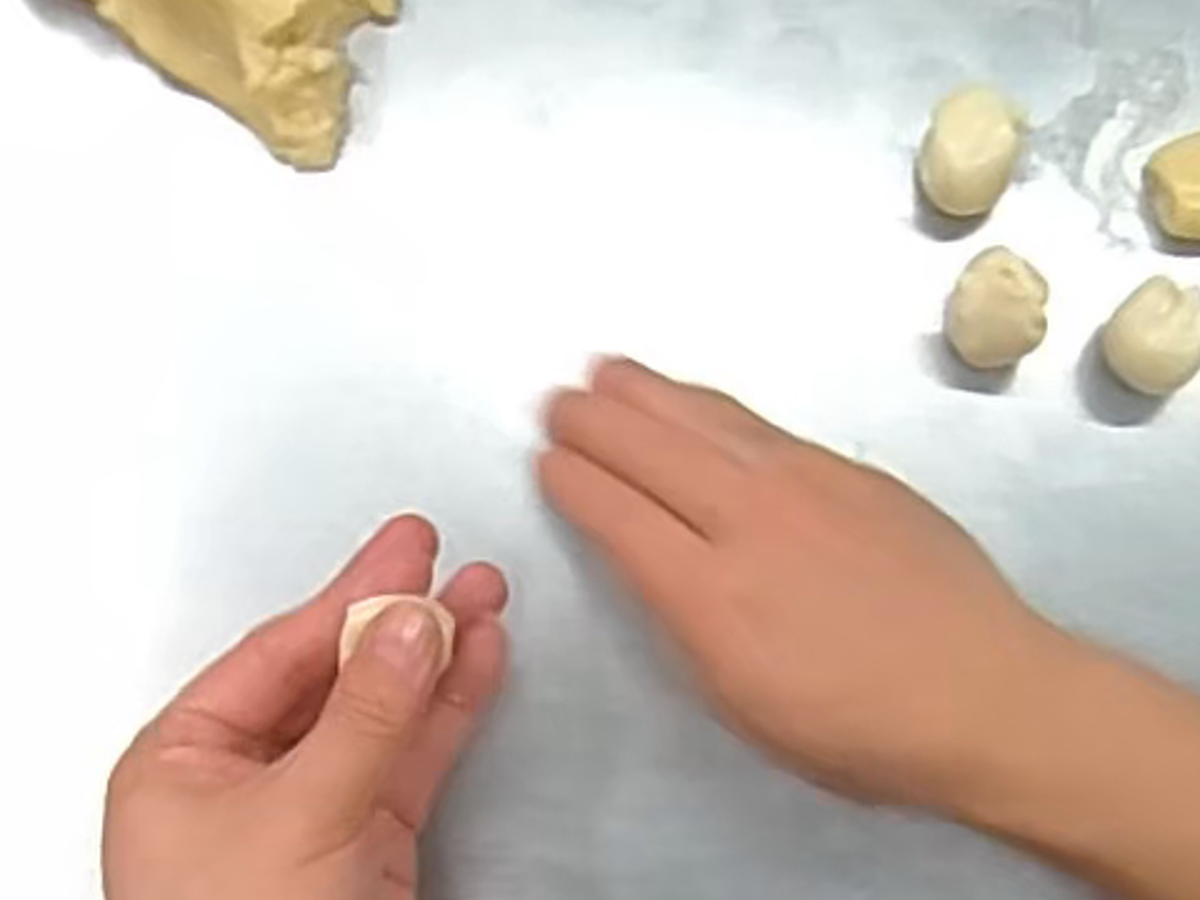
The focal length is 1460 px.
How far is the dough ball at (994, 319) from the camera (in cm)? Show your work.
Edge pixels: (994, 247), (994, 376)
Real size ≈ 4.1 cm
Size in pixels = 376 − 247 = 129 px
Distance = focal length × real size / size in pixels = 1460 × 4.1 / 129 = 46.4 cm
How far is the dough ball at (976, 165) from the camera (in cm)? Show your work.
Edge pixels: (968, 88), (968, 225)
Real size ≈ 4.4 cm
Size in pixels = 225 − 88 = 137 px
Distance = focal length × real size / size in pixels = 1460 × 4.4 / 137 = 46.9 cm
